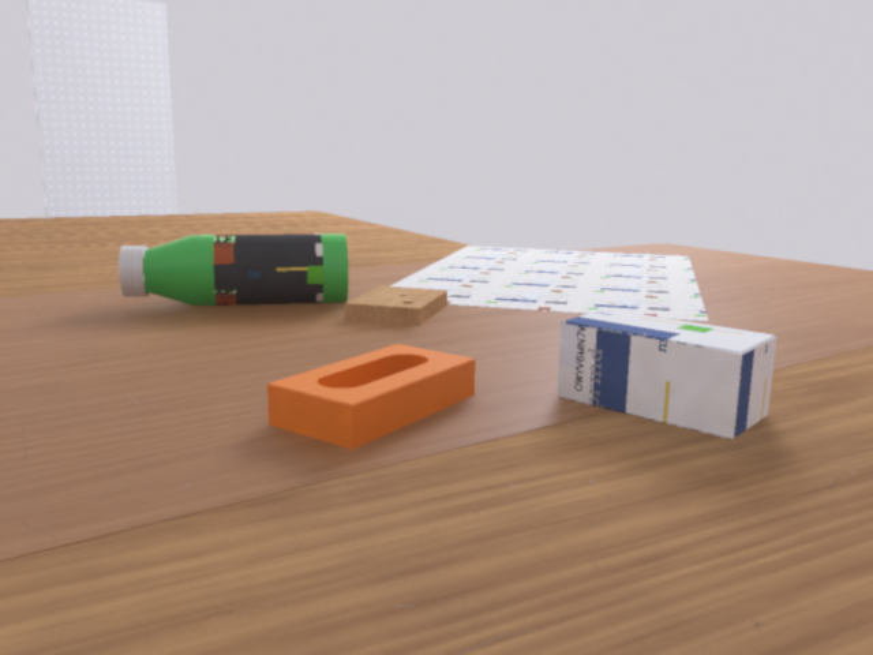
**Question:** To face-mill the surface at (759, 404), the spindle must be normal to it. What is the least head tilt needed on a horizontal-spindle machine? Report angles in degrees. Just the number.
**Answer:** 0

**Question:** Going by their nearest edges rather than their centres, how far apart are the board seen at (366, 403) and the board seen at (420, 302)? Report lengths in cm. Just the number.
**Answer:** 10.2

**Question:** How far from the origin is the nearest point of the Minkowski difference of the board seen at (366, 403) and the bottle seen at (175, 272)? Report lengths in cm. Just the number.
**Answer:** 15.2

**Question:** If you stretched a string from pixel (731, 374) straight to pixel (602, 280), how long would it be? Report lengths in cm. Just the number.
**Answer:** 33.6

